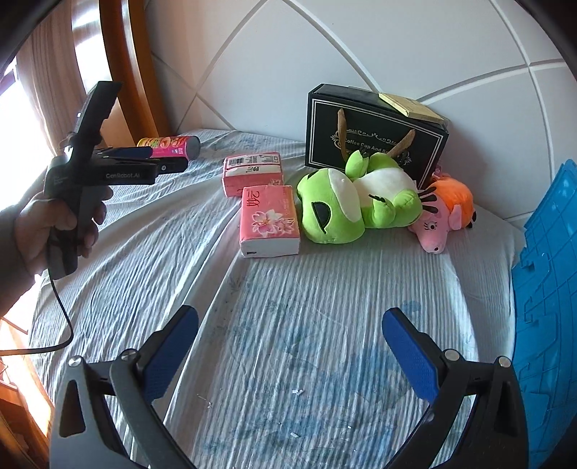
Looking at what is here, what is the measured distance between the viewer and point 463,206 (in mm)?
334

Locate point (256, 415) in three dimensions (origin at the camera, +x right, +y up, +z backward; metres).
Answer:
(-0.041, -0.218, -0.221)

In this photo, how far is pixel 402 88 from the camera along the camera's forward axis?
35.4 centimetres

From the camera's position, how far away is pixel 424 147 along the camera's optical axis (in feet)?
1.11

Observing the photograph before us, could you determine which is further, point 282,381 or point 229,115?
point 229,115

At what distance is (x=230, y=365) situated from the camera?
260 millimetres

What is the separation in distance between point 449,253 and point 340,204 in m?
0.26

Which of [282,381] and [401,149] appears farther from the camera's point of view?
[401,149]

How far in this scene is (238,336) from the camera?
0.933 ft

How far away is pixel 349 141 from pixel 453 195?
23.7cm

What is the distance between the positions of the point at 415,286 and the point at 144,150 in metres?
0.47

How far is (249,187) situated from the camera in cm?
37.8

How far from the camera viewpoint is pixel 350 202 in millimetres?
310

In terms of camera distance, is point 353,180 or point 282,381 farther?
point 353,180

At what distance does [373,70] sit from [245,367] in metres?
0.61

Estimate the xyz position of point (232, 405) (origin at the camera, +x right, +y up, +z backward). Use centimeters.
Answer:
(-7.2, -20.8, -22.7)

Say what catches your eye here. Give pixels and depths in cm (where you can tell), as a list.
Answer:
- green frog plush (346, 202): 30.8 cm
- blue crate (545, 296)
- pink-and-orange plush (445, 213): 33.3 cm
- pink chips can (173, 146): 48.5 cm
- black gift box (375, 134): 36.5 cm

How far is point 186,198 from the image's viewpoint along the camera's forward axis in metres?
0.44
